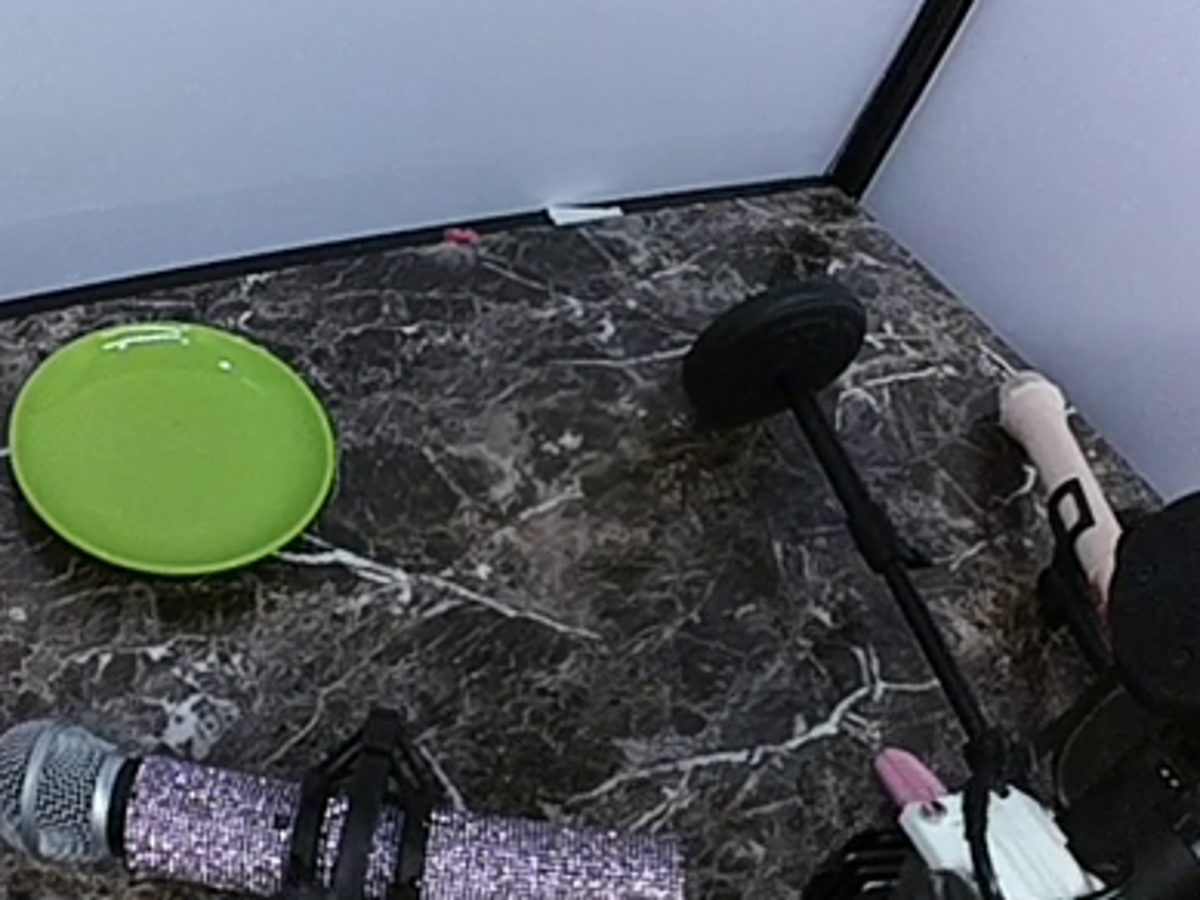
In comparison to the round-based stand near (800, 331), how is the purple glitter microphone placed relative to the camera: closer or farther? Answer: Closer
In the photo, does the round-based stand near (800, 331) lie right or left of the purple glitter microphone? Answer: Right
When the round-based stand near (800, 331) is moved to the purple glitter microphone, is the motion up or down in the image? Answer: Down
